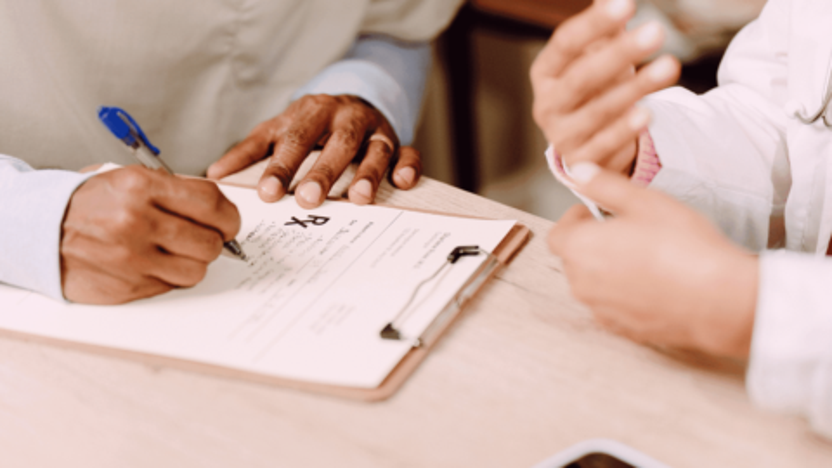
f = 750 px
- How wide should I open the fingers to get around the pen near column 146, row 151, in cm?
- Around 1.1 centimeters
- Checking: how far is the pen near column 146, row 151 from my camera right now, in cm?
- Around 43.5 centimeters
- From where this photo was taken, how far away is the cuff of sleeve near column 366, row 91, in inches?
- Around 23.1 inches
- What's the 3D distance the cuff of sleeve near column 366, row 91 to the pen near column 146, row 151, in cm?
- Around 20.2 centimeters
